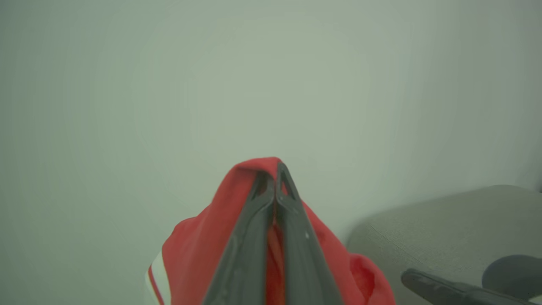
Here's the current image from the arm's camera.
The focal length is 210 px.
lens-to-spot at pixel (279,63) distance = 19 inches
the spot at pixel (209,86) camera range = 17 inches
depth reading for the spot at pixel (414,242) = 21 inches
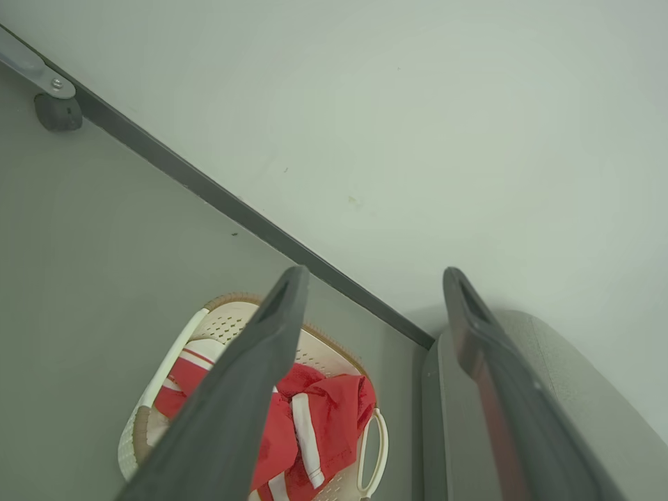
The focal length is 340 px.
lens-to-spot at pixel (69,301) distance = 18 inches
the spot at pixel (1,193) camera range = 18 inches
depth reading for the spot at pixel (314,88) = 20 inches
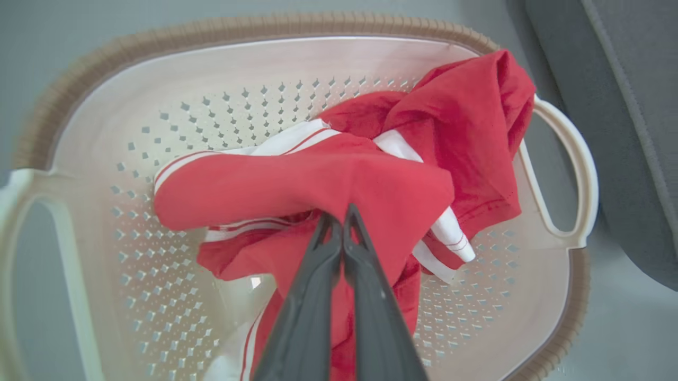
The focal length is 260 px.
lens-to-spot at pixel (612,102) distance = 11 inches
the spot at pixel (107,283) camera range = 5 inches
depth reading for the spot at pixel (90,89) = 5 inches
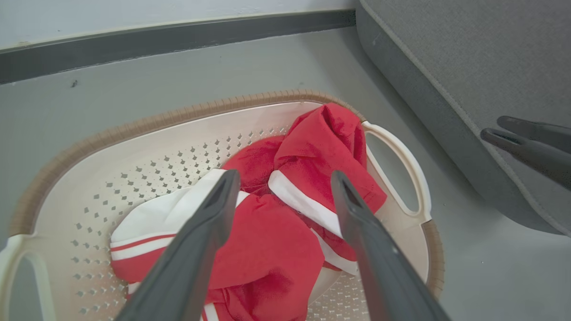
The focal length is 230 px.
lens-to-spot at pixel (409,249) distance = 9 inches
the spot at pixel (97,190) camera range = 7 inches
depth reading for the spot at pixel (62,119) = 12 inches
